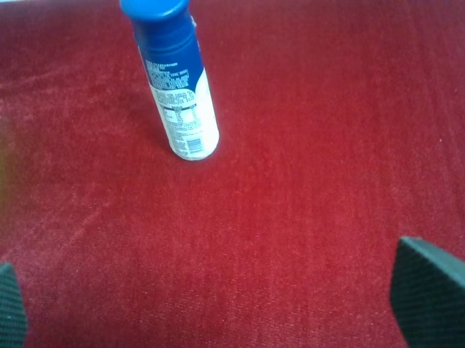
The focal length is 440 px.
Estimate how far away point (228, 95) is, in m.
0.505
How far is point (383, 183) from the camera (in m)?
0.425
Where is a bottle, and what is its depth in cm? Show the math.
Pixel: (178, 88)
Endpoints: (149, 84), (203, 65)
Span in pixels = √((203 - 149)² + (84 - 65)²) = 57 px
Real span ≈ 4.8 cm
Distance from the camera = focal length · real span / span in pixels = 440 · 4.8 / 57 = 37.1 cm
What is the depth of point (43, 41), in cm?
58.5
